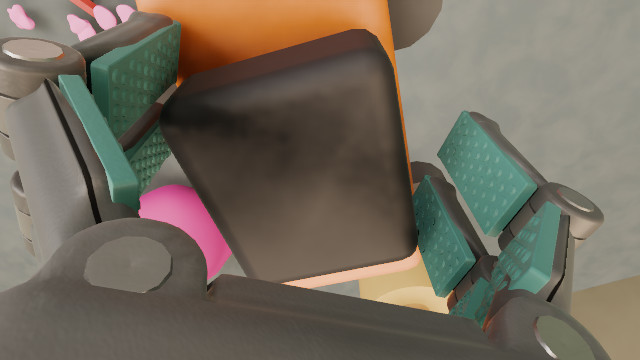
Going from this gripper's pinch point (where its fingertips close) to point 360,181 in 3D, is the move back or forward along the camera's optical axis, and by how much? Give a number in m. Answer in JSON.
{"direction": "back", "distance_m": 0.023}

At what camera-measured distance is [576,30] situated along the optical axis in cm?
44.8

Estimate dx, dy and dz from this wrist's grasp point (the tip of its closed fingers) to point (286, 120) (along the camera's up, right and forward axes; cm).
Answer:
(0.1, -0.6, -3.5)

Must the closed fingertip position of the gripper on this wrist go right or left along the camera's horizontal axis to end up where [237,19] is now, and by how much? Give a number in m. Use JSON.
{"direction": "left", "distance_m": 0.023}

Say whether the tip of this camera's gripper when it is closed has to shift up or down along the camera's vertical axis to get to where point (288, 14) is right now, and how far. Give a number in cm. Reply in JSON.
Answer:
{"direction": "up", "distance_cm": 3.7}

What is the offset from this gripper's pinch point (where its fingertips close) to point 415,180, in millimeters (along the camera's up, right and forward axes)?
(-15, 49, 43)

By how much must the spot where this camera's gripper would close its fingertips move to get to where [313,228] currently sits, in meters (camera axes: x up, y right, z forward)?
(-0.031, 0.001, -0.012)

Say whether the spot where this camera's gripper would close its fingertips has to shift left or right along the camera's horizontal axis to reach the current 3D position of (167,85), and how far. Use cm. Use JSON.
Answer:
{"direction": "left", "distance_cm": 4.6}

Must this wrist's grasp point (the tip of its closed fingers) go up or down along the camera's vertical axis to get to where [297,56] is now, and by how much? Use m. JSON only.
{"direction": "up", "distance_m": 0.020}

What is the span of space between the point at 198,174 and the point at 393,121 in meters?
0.06

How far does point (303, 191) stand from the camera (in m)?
0.11

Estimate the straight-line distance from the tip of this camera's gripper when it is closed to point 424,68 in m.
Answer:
0.40

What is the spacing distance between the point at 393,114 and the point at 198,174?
0.06 m

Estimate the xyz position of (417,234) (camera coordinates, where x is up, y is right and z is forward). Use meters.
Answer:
(-0.020, 0.035, 0.128)

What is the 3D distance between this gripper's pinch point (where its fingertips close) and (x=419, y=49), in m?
0.39

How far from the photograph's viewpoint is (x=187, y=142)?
0.317 feet

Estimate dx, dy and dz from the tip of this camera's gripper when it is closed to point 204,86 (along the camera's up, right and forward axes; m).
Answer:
(0.011, -0.029, -0.030)

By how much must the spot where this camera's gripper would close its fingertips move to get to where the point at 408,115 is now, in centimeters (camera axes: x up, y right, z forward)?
(8.1, 13.4, 39.1)

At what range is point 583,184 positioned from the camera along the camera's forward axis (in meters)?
0.60

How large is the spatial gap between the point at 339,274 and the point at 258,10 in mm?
128
